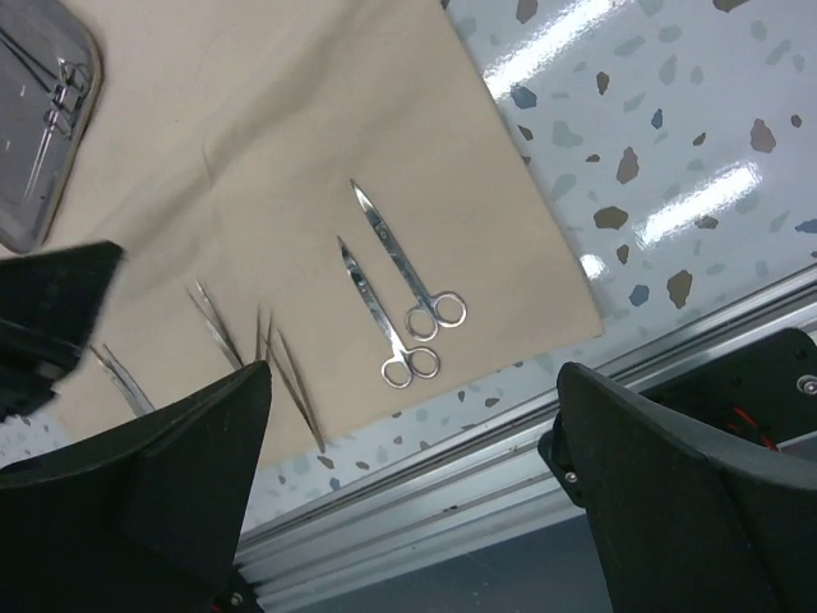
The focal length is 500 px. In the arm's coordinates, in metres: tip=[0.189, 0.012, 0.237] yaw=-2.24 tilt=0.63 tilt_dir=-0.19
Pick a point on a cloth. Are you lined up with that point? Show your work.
Cloth: at (243, 114)
Where the gripper would land if it went straight down: (520, 241)
Offset right in the image ≈ -0.216 m
Offset up in the image ≈ 0.086 m
Image right, in the arm's axes = (cos(yaw), sin(yaw)) = (cos(-2.24), sin(-2.24)) = (-0.620, -0.784)
Image up, in the arm's axes = (-sin(yaw), cos(yaw)) = (0.784, -0.620)
Move = offset right × image right + offset up × image up = -0.216 × (-0.620, -0.784) + 0.086 × (0.784, -0.620) = (0.201, 0.116) m
New position = tip + move = (0.189, 0.012) + (0.201, 0.116) = (0.390, 0.128) m
Length of the move = √(0.201² + 0.116²) = 0.232 m
Lined up (within 0.02 m)? 0.232 ≥ 0.02, so no
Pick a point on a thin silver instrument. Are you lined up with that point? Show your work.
Thin silver instrument: at (427, 305)
Where the gripper would land if it went straight down: (520, 241)
Offset right in the image ≈ -0.069 m
Offset up in the image ≈ -0.056 m
Image right, in the arm's axes = (cos(yaw), sin(yaw)) = (cos(-2.24), sin(-2.24)) = (-0.620, -0.784)
Image up, in the arm's axes = (-sin(yaw), cos(yaw)) = (0.784, -0.620)
Move = offset right × image right + offset up × image up = -0.069 × (-0.620, -0.784) + (-0.056) × (0.784, -0.620) = (-0.001, 0.089) m
New position = tip + move = (0.189, 0.012) + (-0.001, 0.089) = (0.188, 0.101) m
Length of the move = √((-0.001)² + 0.089²) = 0.089 m
Lined up (within 0.02 m)? 0.089 ≥ 0.02, so no
